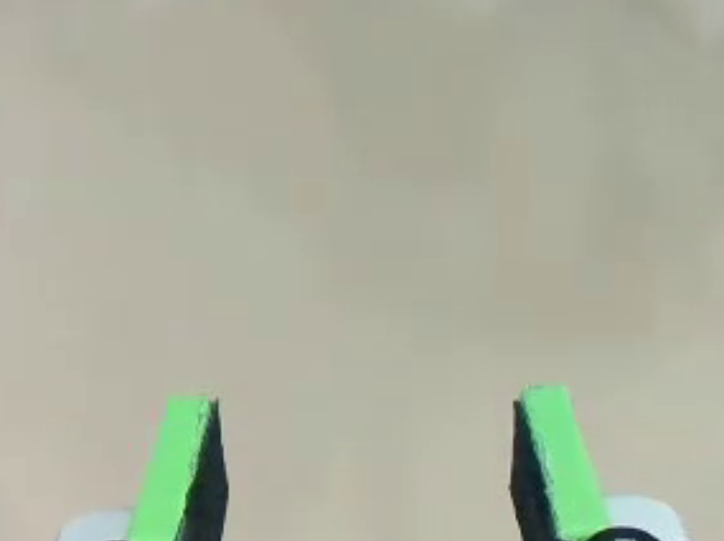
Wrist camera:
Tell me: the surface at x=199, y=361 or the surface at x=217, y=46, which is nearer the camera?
the surface at x=199, y=361
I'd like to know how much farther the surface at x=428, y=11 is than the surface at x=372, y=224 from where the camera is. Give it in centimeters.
9.5cm
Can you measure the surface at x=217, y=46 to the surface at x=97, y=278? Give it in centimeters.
17.4cm
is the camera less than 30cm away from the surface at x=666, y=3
no
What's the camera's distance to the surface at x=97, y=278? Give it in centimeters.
44.5cm
